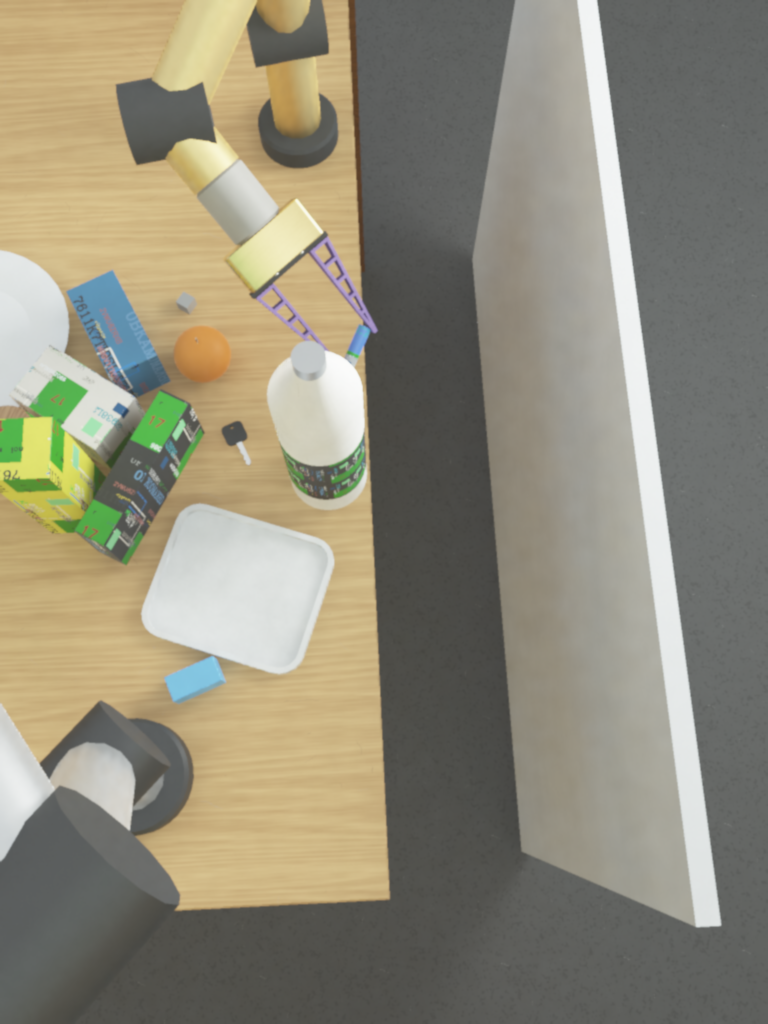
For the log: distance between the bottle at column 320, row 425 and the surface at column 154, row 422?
251 mm
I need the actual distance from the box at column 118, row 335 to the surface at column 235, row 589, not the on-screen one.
314 mm
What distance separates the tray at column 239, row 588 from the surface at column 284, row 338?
310 mm
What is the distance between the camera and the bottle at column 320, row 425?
870 mm
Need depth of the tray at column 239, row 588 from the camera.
1075 mm
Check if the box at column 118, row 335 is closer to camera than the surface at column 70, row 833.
nope
